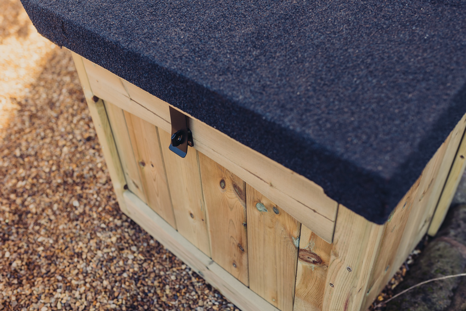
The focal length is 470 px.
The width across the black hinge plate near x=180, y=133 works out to 39 millimeters.
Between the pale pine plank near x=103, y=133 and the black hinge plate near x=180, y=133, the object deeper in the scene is the pale pine plank.
